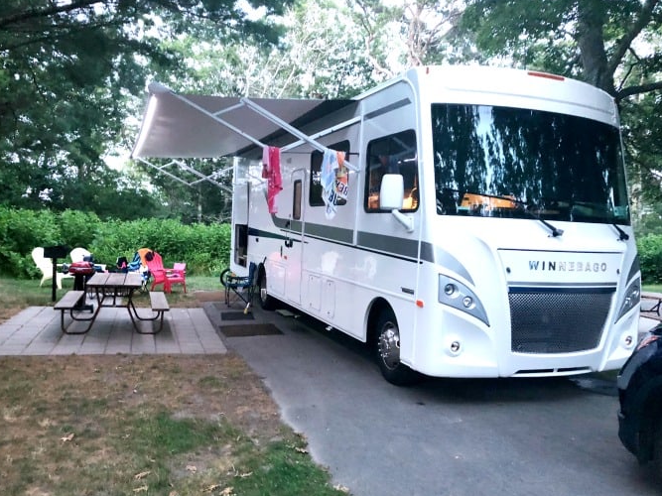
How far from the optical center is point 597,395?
6117mm

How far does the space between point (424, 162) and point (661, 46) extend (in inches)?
266

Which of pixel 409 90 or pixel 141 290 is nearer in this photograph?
pixel 409 90

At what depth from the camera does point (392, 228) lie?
237 inches

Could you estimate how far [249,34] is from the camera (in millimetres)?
7210

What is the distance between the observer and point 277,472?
3940 mm

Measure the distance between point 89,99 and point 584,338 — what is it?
9.12 meters

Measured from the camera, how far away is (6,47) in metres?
7.06

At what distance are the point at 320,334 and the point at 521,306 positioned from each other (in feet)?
13.4

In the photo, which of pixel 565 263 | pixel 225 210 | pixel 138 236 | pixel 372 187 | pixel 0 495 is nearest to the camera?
pixel 0 495

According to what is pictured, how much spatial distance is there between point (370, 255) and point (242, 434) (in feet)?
8.24

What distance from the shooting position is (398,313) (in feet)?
19.2

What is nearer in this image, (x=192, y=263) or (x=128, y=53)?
(x=128, y=53)

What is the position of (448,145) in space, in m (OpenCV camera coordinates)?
(1.05, -0.92, 5.50)

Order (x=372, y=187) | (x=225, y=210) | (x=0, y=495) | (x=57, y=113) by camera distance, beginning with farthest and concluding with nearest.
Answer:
(x=225, y=210), (x=57, y=113), (x=372, y=187), (x=0, y=495)

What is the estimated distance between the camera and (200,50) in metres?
25.3

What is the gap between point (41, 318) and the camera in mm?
9205

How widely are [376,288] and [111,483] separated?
329cm

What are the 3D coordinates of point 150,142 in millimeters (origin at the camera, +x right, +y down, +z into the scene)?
(-3047, -1783, 10421)

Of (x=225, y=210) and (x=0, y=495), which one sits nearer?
(x=0, y=495)

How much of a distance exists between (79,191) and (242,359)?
64.5ft

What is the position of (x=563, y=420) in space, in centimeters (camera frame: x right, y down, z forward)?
(202, 149, 532)

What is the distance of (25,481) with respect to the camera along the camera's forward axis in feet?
12.3
